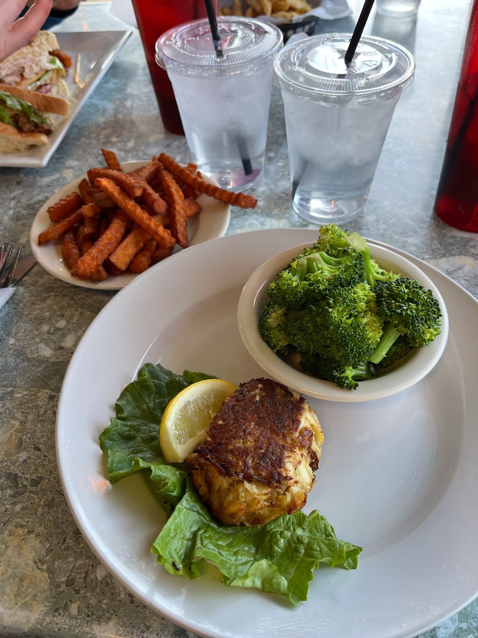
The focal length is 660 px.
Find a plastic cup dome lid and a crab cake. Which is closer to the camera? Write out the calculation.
Plastic cup dome lid: pixel (333, 73), depth ≈ 43.5 cm
Crab cake: pixel (257, 454), depth ≈ 34.7 cm
Depths: 34.7 < 43.5
Closer to the camera: crab cake
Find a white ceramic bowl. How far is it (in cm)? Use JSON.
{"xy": [328, 387], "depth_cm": 37.0}
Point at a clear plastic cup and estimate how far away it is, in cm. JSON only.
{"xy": [338, 119], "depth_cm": 44.4}
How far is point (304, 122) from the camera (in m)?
0.457
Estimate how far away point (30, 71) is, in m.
0.649
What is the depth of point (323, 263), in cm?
39.7
